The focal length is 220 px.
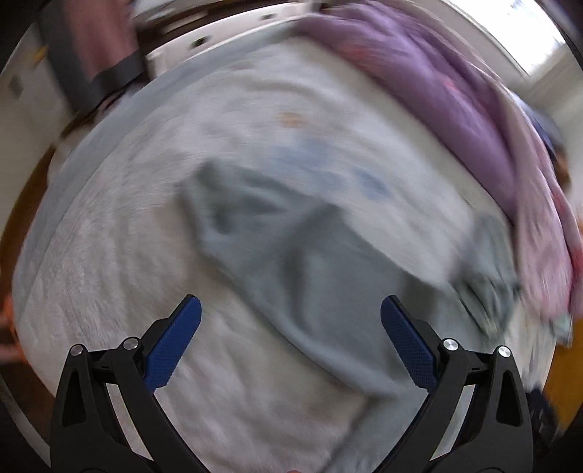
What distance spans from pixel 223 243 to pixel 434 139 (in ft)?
1.578

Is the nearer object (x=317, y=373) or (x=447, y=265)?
(x=317, y=373)

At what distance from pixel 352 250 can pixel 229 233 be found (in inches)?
6.06

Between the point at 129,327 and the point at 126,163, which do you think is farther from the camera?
the point at 126,163

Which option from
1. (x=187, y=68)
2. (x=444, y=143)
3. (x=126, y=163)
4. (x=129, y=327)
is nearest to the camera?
(x=129, y=327)

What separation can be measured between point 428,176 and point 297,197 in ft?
0.885

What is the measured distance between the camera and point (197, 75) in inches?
11.18

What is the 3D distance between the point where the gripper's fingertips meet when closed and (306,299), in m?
0.127

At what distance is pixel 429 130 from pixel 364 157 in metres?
0.244

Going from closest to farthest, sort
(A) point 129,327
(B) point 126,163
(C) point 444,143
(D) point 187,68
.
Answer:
(A) point 129,327, (B) point 126,163, (D) point 187,68, (C) point 444,143

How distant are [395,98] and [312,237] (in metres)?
0.392

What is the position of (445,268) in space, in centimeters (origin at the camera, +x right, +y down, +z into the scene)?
(26.6, 5.9, 31.5)

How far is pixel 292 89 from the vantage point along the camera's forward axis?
1.046 feet

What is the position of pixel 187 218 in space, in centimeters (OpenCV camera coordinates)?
(-11.9, -1.9, 23.6)

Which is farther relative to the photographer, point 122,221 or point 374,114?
point 374,114

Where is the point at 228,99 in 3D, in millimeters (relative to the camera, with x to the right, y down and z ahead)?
(-95, -207, 285)

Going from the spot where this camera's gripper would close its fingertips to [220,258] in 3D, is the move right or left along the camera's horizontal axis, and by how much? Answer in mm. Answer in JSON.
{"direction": "left", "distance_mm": 77}

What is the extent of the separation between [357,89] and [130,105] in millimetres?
421

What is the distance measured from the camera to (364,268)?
276 mm

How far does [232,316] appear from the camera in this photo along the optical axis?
0.768ft

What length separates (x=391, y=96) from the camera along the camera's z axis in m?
0.391

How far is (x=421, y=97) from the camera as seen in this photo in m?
0.374

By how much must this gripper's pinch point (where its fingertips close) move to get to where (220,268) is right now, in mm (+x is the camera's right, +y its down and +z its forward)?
(-77, 3, 104)

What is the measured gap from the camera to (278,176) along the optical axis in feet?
0.910

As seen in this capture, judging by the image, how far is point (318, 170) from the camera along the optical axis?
0.966 ft

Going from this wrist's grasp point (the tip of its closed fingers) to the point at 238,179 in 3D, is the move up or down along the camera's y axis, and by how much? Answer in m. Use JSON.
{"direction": "up", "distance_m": 0.101}

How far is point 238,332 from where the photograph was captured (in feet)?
0.766
